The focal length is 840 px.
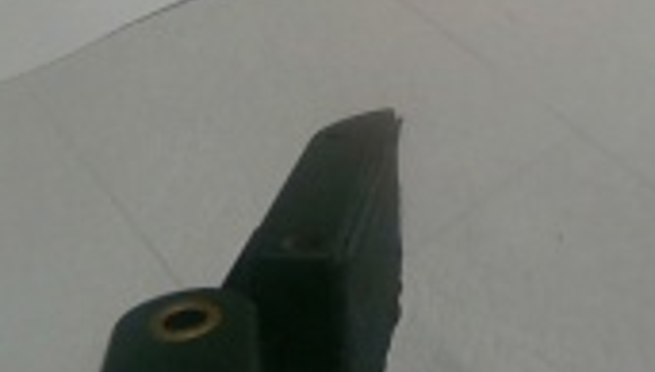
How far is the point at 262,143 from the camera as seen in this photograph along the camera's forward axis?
0.20 metres

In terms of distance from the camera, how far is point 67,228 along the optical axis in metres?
0.19

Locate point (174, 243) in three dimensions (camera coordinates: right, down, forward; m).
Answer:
(-0.031, 0.012, 0.187)

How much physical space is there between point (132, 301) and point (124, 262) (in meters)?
0.01

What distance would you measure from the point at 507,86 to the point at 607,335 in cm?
7.2

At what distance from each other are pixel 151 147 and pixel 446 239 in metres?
0.07

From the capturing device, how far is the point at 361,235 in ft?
0.26

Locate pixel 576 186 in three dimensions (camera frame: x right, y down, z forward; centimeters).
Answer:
(5.6, 0.0, 18.2)

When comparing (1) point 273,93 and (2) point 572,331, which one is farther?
(1) point 273,93

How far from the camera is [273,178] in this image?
194 millimetres

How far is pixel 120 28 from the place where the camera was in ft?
0.77

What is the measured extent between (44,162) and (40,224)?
0.059 feet

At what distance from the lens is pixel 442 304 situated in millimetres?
168

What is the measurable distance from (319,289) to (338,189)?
1.5 centimetres

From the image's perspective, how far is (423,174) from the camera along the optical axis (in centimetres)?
19.0

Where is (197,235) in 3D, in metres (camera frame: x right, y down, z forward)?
(-0.027, 0.010, 0.187)

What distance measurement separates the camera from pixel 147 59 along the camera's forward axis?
22.6 centimetres

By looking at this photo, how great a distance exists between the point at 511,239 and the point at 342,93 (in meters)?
0.06

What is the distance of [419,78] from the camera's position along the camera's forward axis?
21.1cm
